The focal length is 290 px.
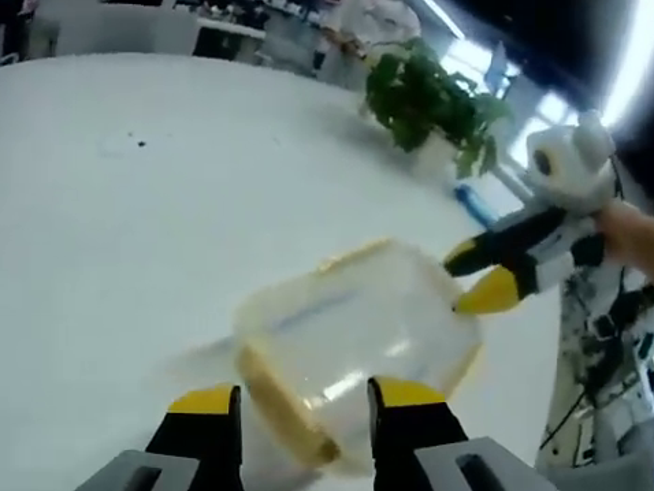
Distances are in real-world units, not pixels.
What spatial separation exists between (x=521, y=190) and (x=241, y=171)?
329.3cm

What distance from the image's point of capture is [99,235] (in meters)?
0.183

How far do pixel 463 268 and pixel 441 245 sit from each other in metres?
0.205

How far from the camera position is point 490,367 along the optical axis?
0.956 ft

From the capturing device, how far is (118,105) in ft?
1.079

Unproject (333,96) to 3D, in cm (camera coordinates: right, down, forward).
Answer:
(3.0, -52.6, 93.4)

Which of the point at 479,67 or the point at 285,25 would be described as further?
the point at 479,67

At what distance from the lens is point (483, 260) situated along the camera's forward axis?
0.793ft

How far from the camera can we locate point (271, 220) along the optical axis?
0.970 feet

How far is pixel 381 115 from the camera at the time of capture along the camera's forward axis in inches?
25.22

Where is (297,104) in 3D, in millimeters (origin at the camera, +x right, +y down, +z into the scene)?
(-68, -350, 661)

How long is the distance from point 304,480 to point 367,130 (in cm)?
78.5

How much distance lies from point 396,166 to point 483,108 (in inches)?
10.19

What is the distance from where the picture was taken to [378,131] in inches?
31.62

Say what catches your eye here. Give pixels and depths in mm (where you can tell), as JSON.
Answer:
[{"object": "table", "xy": [62, 237], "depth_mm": 162}, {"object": "container", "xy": [356, 338]}]

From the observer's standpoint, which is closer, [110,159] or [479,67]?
[110,159]

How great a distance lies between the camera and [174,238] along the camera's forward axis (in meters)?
0.221

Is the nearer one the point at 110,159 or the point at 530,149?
the point at 530,149
